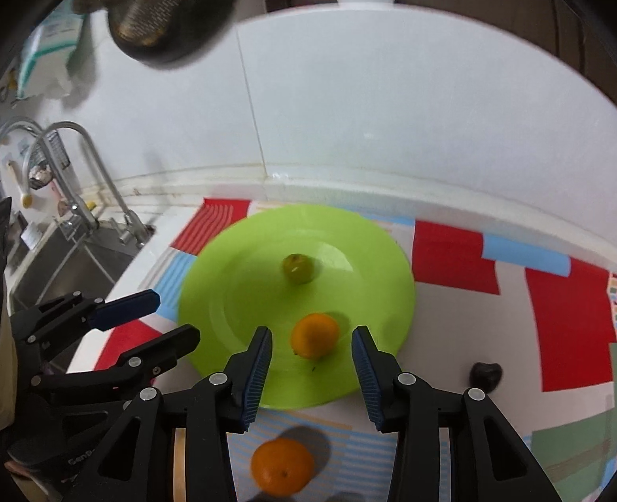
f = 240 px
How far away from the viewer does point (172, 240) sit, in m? 0.317 metres
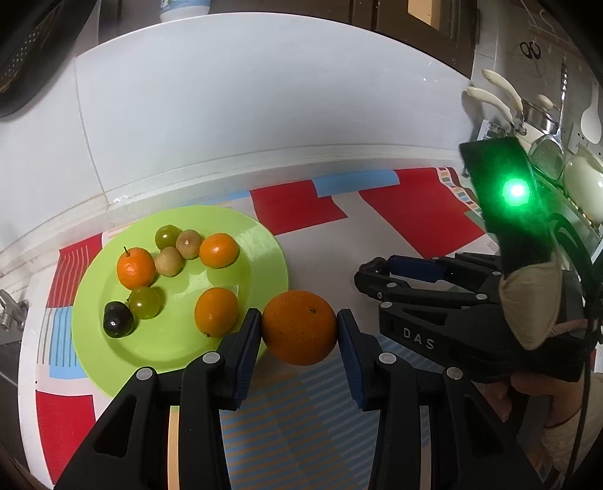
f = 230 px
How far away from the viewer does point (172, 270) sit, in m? 0.189 metres
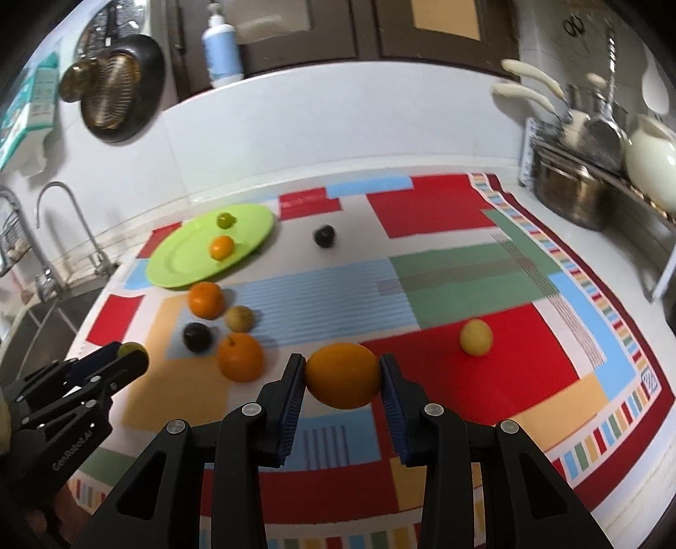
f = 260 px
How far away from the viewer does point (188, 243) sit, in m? 0.384 metres
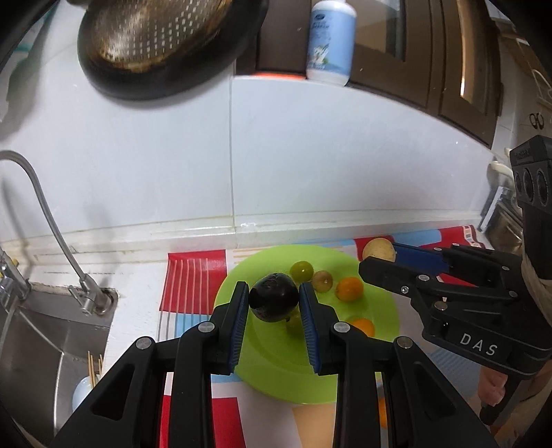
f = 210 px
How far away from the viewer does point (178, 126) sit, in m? 0.206 metres
